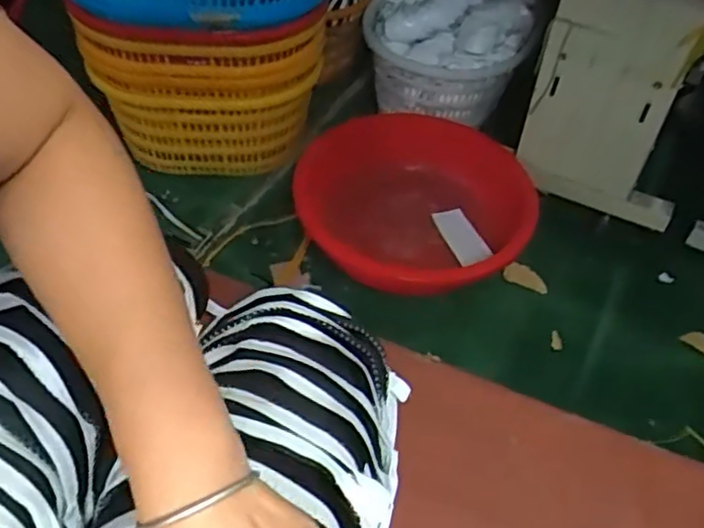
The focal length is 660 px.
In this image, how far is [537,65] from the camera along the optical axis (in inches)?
53.84

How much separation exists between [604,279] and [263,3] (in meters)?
0.943

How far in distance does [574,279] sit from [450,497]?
1.004 meters

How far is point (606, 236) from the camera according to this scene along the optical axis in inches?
58.26

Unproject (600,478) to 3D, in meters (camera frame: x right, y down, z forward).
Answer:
(0.219, 0.189, 0.578)

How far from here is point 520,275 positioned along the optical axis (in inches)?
58.13

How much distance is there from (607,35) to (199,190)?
101.5 centimetres

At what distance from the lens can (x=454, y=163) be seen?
1610mm

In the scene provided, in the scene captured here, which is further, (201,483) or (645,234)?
(645,234)

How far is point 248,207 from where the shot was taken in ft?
5.515

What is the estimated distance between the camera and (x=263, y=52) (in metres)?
1.409

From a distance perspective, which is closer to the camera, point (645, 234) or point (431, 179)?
point (645, 234)

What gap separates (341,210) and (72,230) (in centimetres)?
129.7

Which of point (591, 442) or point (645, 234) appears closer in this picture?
point (591, 442)

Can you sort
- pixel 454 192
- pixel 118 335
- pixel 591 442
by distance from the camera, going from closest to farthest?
1. pixel 118 335
2. pixel 591 442
3. pixel 454 192

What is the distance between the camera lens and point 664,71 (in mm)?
1238

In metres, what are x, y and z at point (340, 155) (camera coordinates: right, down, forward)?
(-0.028, -0.267, 1.621)

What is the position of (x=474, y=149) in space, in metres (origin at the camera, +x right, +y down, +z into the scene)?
(0.295, -0.277, 1.586)

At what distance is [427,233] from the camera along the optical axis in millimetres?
1618

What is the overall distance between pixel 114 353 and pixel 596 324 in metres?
1.275

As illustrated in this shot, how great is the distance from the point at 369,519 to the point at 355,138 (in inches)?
50.85

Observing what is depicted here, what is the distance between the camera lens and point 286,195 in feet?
5.440

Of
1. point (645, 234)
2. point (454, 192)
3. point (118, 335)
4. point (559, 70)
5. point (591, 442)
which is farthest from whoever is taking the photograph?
point (454, 192)
